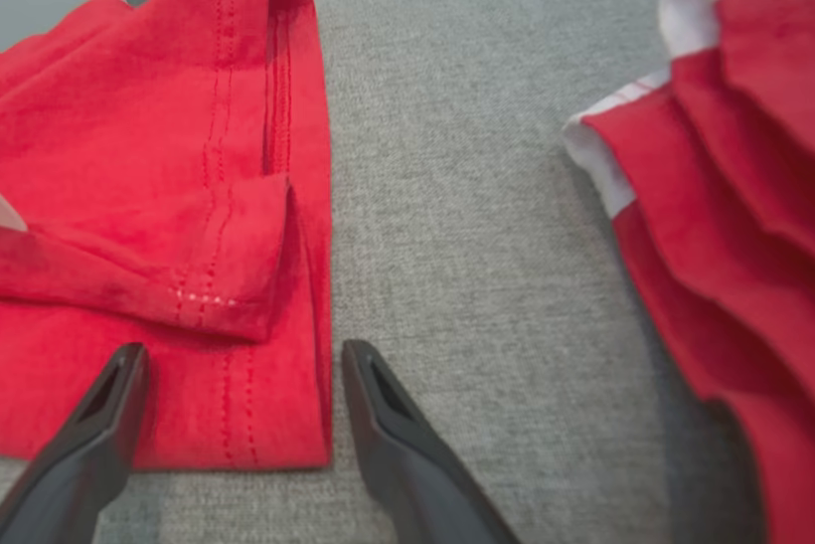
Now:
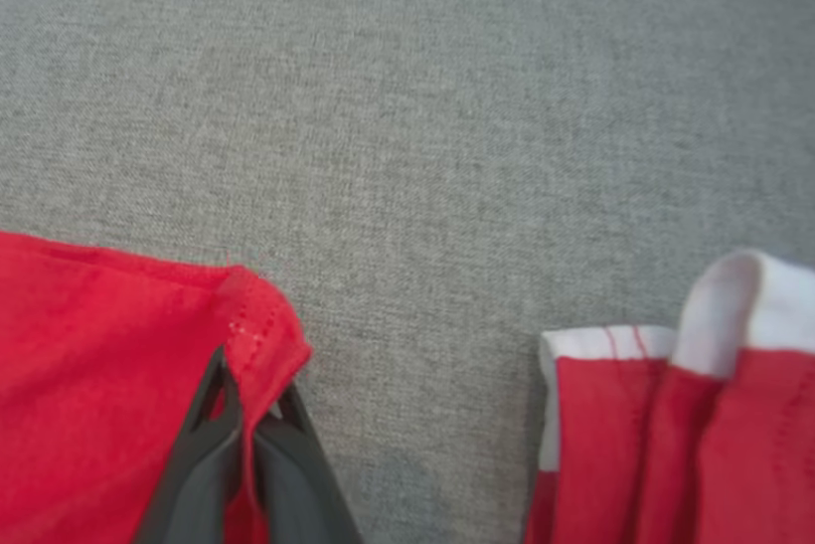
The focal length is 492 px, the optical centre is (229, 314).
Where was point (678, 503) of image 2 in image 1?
[730, 127]
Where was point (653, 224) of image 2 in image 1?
[621, 63]
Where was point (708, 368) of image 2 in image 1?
[701, 44]
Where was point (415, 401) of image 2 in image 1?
[473, 204]
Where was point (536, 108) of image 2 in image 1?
[491, 28]
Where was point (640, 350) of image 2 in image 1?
[646, 89]
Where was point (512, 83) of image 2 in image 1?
[465, 21]
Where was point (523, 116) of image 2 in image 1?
[482, 34]
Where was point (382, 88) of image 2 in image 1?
[364, 46]
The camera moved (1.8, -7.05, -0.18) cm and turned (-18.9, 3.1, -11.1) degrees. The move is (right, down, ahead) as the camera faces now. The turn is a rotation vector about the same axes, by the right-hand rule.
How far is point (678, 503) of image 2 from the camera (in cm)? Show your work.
Match in image 1: (730, 127)
Lens distortion: too large to triangulate
Depth by eye ≈ 7.5 cm
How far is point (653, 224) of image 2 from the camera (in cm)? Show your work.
Match in image 1: (621, 63)
Lens distortion: too large to triangulate
Depth by eye ≈ 12.0 cm
